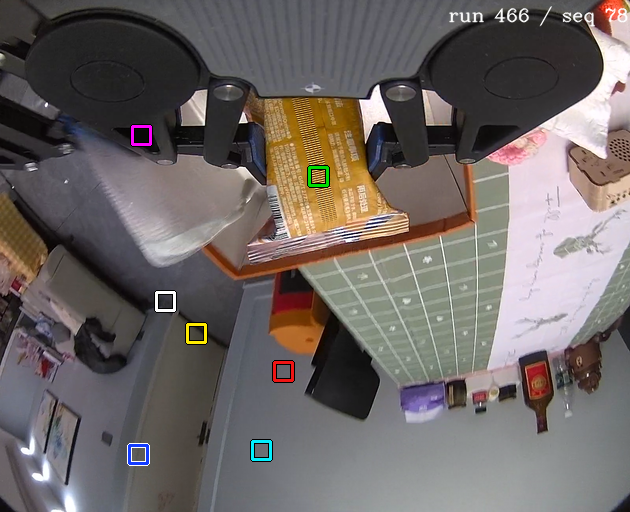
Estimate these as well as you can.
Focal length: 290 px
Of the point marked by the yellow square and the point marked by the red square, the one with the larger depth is the point marked by the yellow square.
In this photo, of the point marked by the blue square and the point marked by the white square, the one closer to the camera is the point marked by the blue square.
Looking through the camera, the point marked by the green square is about 0.12 metres away.
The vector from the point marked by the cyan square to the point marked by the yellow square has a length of 1.67 metres.
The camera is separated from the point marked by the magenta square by 0.08 metres.
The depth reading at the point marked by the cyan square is 1.00 metres.
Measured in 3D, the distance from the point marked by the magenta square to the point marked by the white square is 2.44 metres.
